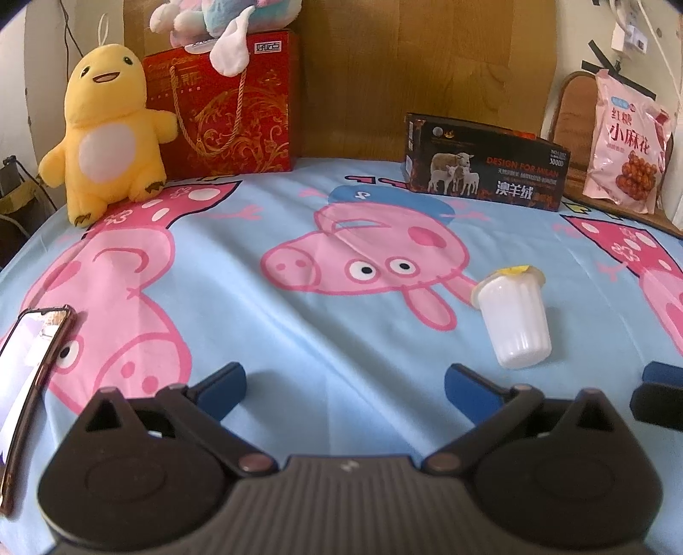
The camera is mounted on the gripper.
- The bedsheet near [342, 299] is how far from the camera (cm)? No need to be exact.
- Somewhere near 19 cm.
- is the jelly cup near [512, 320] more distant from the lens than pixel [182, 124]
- No
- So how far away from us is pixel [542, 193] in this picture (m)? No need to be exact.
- Maybe 0.32 m.
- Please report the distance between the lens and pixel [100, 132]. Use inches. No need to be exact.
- 9 in or so.
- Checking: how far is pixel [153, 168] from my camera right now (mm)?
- Approximately 321 mm.
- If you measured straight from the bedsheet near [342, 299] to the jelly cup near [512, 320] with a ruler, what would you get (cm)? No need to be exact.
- Around 10 cm, point to point.
